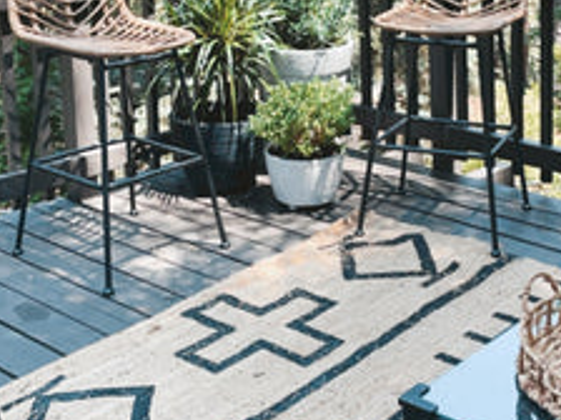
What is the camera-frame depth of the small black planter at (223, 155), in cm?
376.5
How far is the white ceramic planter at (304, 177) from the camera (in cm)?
362.5
